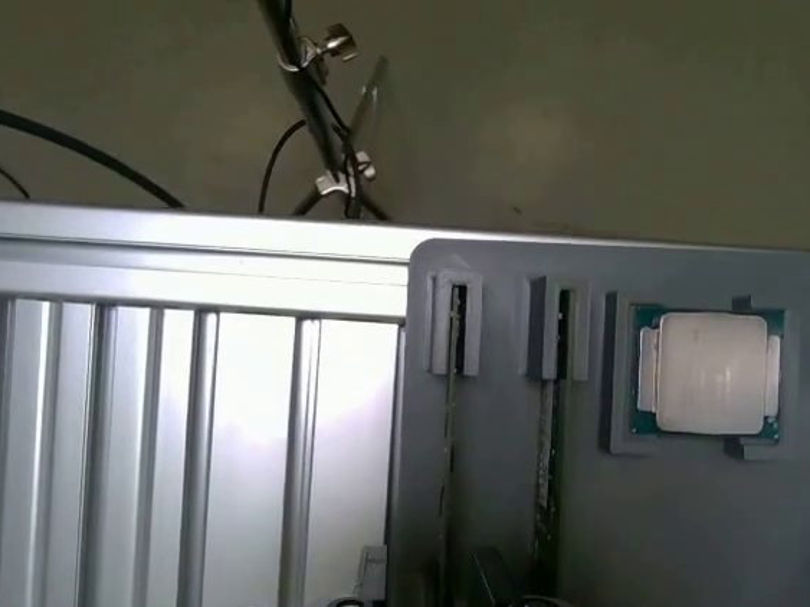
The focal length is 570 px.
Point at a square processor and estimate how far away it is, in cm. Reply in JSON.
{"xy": [708, 366], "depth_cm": 19.5}
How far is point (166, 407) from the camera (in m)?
0.220
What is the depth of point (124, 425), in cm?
22.1
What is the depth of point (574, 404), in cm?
20.8
